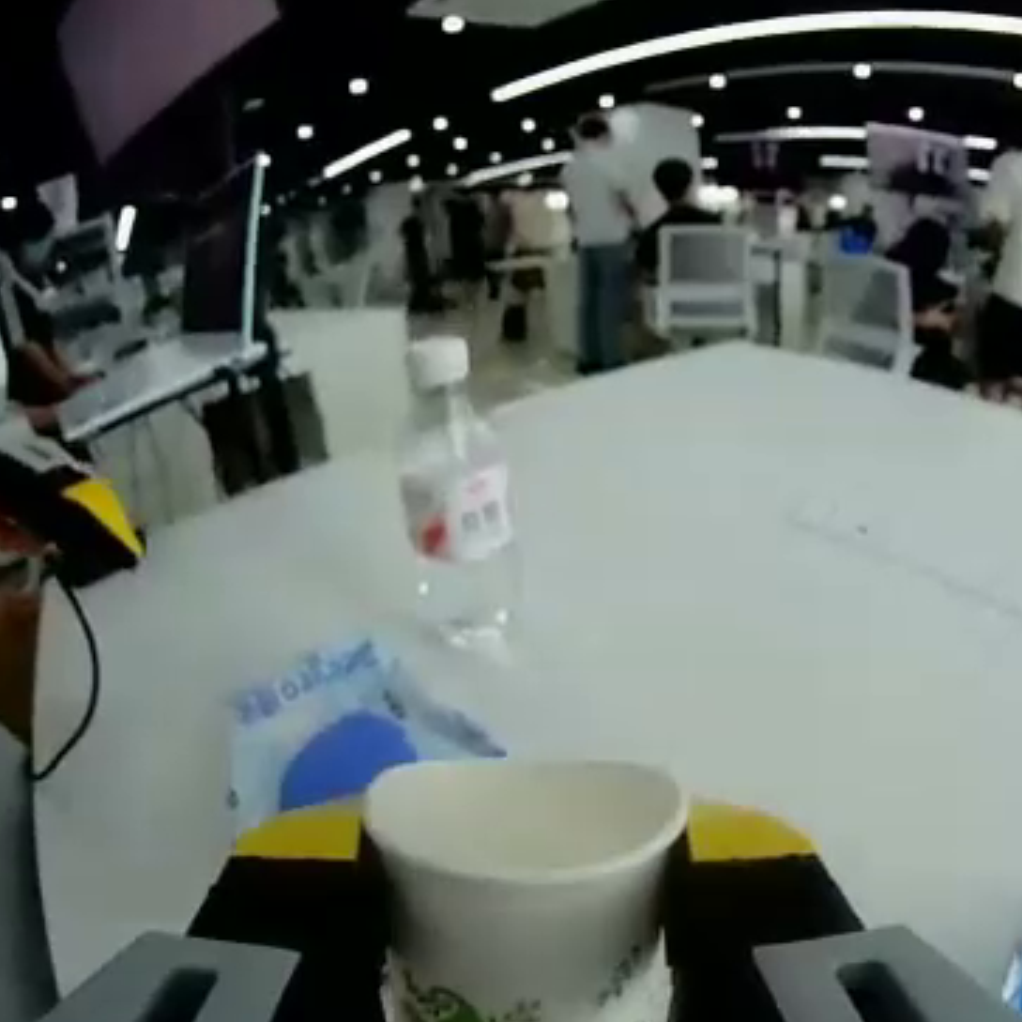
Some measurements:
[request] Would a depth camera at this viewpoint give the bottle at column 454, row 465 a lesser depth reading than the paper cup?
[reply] No.
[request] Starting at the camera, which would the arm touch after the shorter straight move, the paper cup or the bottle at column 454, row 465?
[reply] The paper cup.
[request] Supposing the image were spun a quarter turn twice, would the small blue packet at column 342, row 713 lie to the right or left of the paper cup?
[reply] Right.
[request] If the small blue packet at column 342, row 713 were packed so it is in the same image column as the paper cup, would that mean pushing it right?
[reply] Yes.
